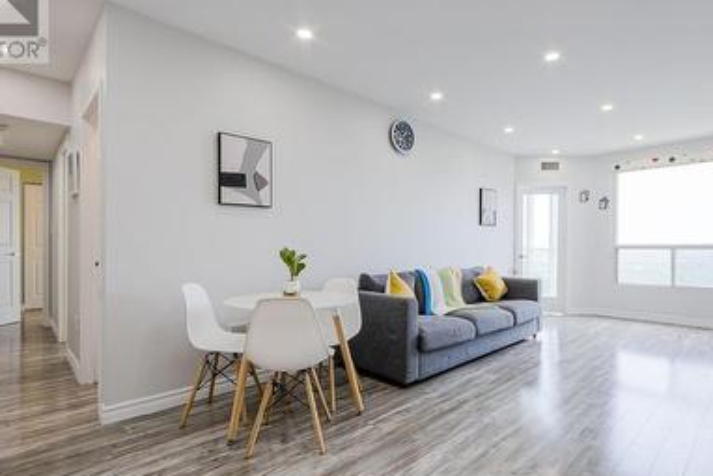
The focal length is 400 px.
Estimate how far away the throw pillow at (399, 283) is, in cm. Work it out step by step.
Edge pixels: (385, 291), (414, 292)
Real size ≈ 26.7 cm
Size in the image = √((414 − 385)² + (292 − 291)²) = 29 px
Distance = focal length × real size / size in the image = 400 × 26.7 / 29 = 368.3 cm
